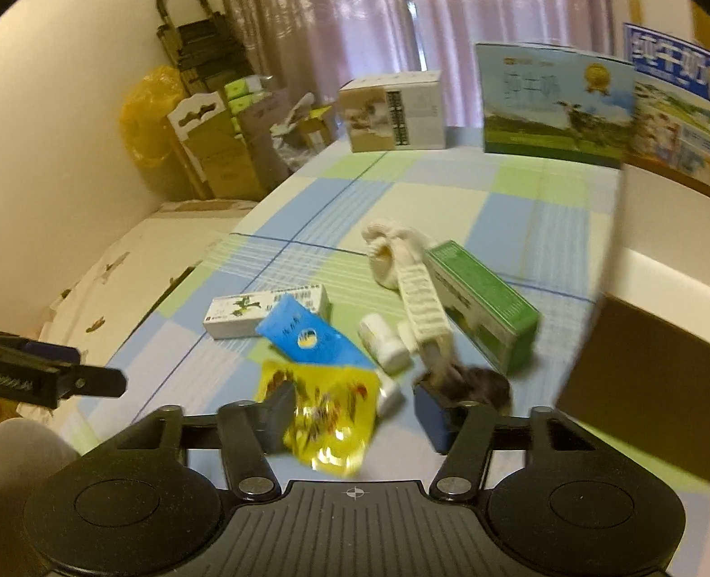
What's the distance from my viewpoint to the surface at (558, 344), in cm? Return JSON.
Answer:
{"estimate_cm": 25}
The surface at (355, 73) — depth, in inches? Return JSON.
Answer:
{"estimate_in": 55}
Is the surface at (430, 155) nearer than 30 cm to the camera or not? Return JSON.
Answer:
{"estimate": false}
